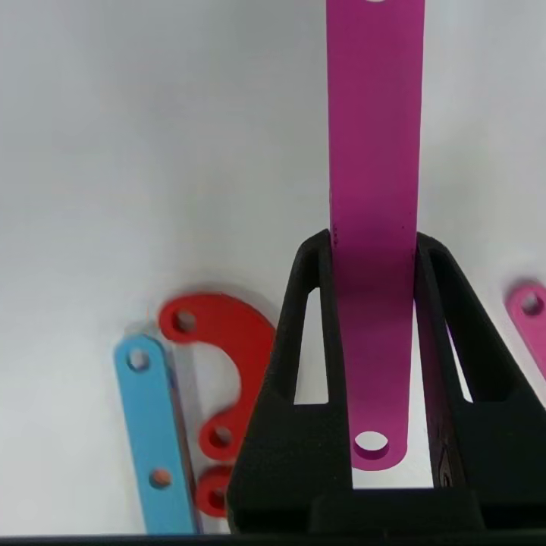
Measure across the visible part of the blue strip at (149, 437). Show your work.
True size: about 2.0 cm
Edges: (130, 441), (177, 432)
Size in pixels = sqrt((177 - 130)^2 + (441 - 432)^2) = 48 px
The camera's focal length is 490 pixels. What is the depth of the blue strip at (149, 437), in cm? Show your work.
Depth = focal length * true size / size in pixels = 490 * 2.0 / 48 = 20.4 cm
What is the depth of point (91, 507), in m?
0.215
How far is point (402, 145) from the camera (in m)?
0.112
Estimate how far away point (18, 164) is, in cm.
19.8
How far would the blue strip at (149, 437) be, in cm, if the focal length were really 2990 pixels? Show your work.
Depth = focal length * true size / size in pixels = 2990 * 2.0 / 48 = 124.6 cm
